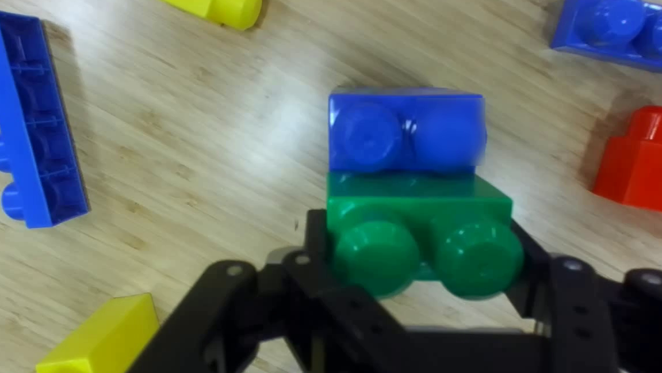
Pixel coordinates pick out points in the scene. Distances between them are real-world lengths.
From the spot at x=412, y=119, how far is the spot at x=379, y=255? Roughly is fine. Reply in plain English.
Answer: The distance of the spot at x=412, y=119 from the spot at x=379, y=255 is about 6 cm.
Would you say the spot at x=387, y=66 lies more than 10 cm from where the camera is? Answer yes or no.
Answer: Yes.
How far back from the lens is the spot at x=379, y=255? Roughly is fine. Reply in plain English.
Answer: Relative to the camera, the spot at x=379, y=255 sits at a depth of 13 cm.
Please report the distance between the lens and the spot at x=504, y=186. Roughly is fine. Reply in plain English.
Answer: From the lens, the spot at x=504, y=186 is about 28 cm away.
